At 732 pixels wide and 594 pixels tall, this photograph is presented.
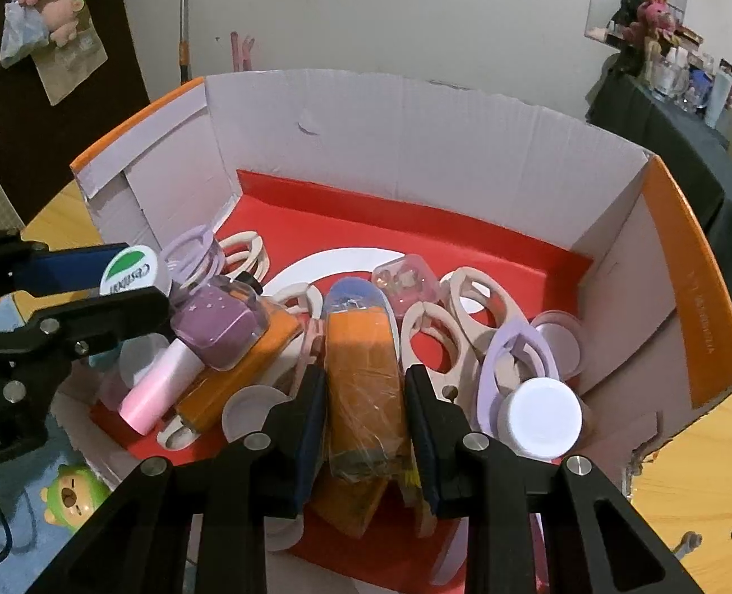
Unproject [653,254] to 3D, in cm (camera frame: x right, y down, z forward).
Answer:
(13.1, -1.8, 11.6)

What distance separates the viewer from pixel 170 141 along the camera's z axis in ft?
0.578

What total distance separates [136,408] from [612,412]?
20.3 centimetres

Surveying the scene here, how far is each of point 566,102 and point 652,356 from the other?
1.021 metres

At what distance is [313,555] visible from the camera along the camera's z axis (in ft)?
0.380

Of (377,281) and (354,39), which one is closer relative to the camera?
(377,281)

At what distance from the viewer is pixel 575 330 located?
0.578 ft

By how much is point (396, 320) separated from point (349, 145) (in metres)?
0.109

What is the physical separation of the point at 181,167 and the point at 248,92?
0.217ft

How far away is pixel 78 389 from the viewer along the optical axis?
0.496ft

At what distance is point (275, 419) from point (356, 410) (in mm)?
29

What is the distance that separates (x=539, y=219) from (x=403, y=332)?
0.106 metres

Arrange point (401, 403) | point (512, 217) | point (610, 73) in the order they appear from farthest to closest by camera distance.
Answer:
point (610, 73) > point (512, 217) > point (401, 403)

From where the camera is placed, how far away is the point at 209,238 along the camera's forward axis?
181mm

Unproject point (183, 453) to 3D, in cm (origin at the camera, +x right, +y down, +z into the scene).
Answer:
(-9.0, 7.9, 14.2)

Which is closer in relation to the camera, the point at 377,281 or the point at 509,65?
the point at 377,281

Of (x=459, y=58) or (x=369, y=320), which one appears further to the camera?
(x=459, y=58)

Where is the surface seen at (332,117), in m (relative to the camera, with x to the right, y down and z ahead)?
(-0.020, -0.106, 0.184)

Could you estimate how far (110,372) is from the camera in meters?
0.133

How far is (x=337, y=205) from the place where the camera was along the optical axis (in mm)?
231

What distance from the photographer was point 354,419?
4.19 inches

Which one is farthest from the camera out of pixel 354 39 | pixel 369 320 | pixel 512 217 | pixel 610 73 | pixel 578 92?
pixel 354 39

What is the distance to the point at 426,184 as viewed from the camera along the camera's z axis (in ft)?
0.649
